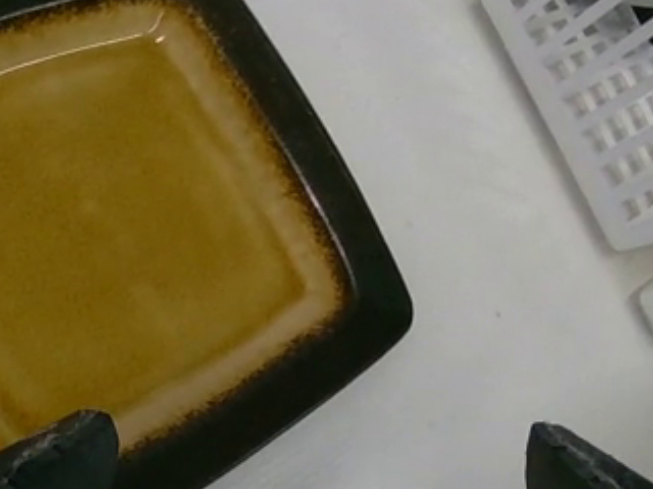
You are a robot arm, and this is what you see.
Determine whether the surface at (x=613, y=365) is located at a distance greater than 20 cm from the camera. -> Yes.
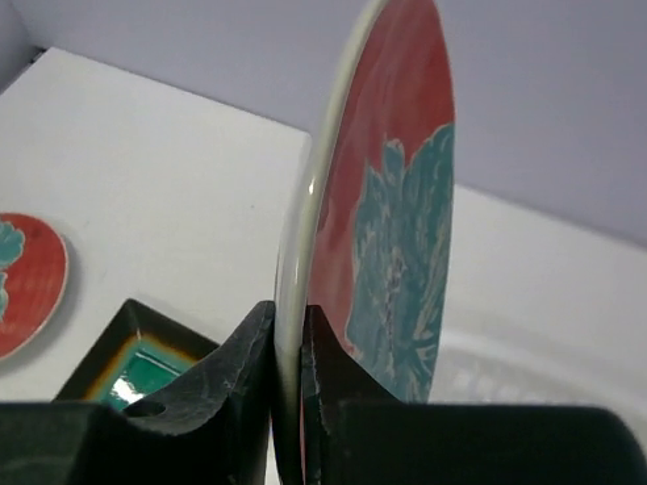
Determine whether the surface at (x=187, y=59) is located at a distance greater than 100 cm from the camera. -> No.
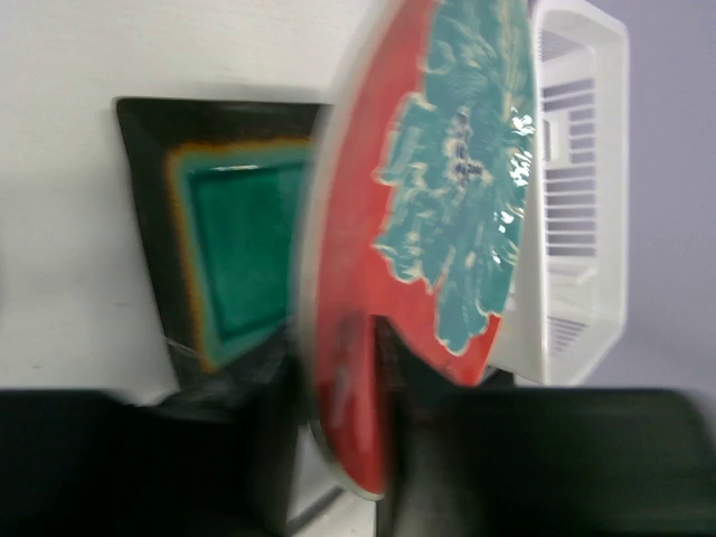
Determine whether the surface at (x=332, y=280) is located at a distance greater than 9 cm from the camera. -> Yes.
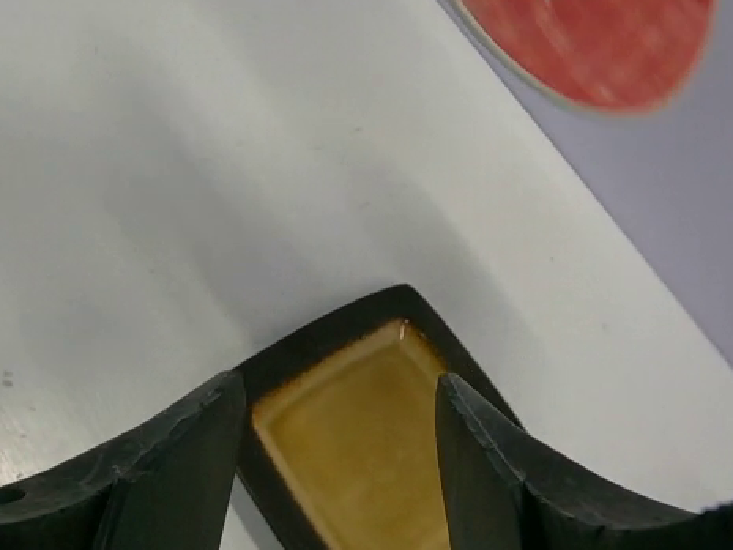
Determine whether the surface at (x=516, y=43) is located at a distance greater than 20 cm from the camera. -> Yes.
